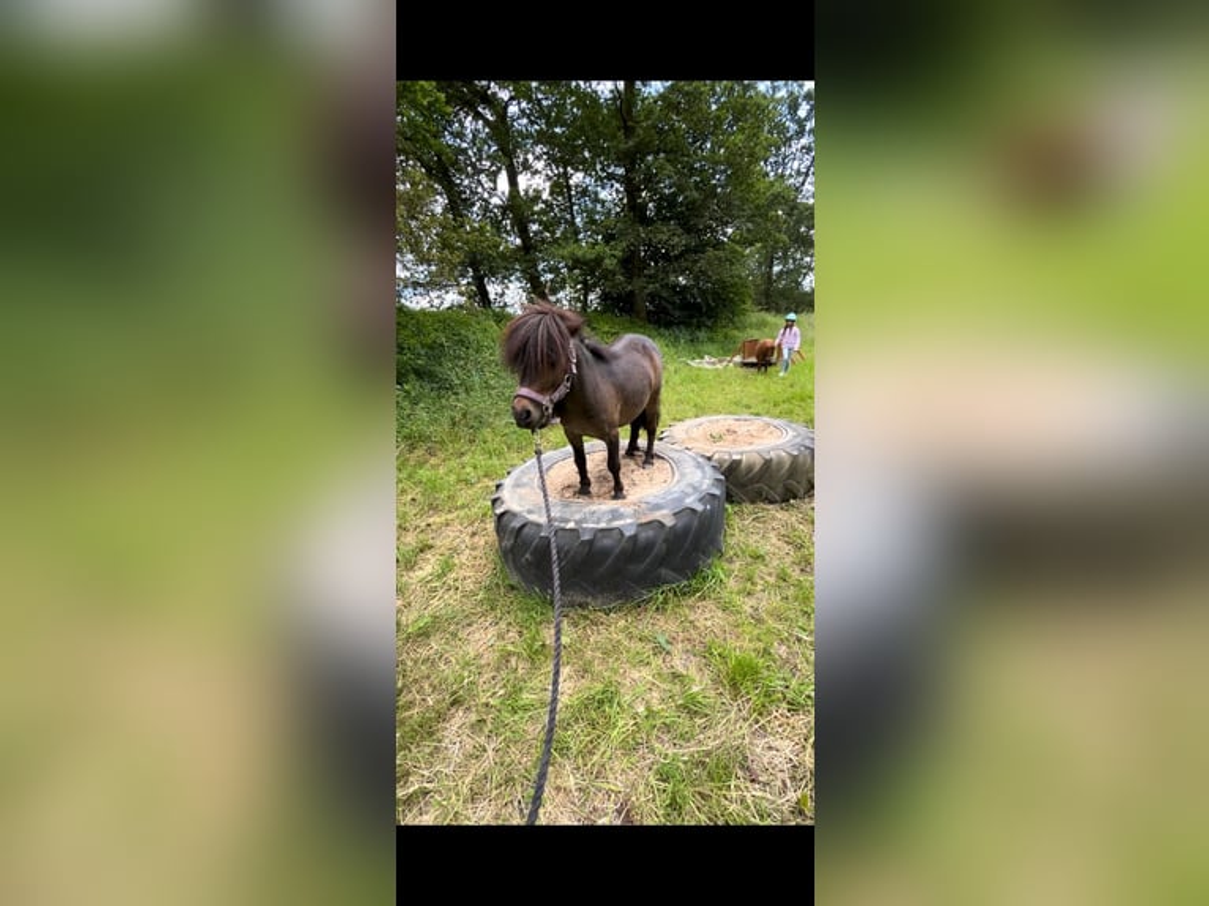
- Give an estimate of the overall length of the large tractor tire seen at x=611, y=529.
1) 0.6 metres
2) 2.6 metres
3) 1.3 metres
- 3)
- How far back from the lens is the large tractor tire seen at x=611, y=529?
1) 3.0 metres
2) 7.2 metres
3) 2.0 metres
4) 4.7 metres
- 1)
